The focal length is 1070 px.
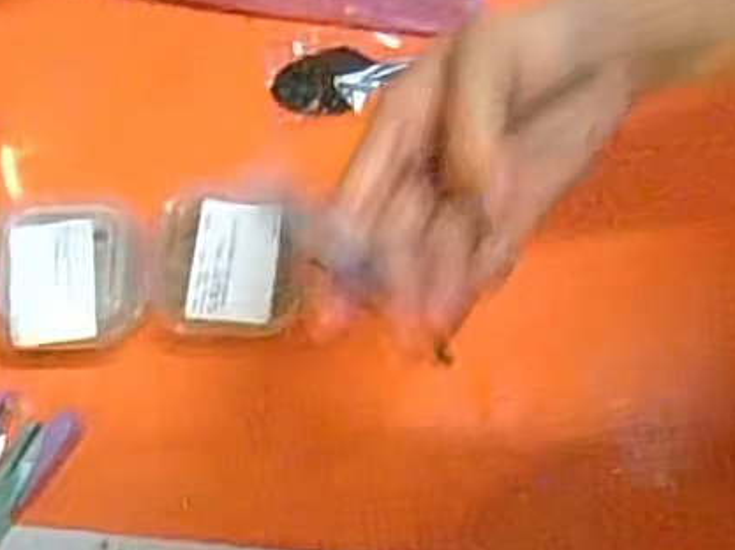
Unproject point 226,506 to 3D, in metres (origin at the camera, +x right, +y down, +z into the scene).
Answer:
(-0.067, 0.110, 0.510)

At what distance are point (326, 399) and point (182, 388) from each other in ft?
0.233

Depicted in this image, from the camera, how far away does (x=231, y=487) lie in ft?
1.681

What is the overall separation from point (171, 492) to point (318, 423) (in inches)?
3.04

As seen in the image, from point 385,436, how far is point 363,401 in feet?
0.066

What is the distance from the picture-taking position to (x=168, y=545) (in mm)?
507

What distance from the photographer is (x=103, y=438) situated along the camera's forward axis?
1.710 feet

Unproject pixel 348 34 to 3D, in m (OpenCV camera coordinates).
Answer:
(-0.011, -0.131, 0.584)

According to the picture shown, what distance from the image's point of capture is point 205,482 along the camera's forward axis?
20.25 inches

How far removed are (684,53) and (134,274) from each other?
27.0cm

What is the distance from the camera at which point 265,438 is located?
0.515 metres

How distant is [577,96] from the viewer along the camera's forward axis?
1.226 ft

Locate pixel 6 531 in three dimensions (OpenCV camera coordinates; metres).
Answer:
(-0.173, 0.123, 0.512)

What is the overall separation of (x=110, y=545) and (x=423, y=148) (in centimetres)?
26.5

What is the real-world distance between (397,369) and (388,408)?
0.76 inches

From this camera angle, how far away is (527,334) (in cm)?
53.1

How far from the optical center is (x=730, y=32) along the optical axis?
394 mm

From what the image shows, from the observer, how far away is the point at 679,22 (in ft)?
1.270
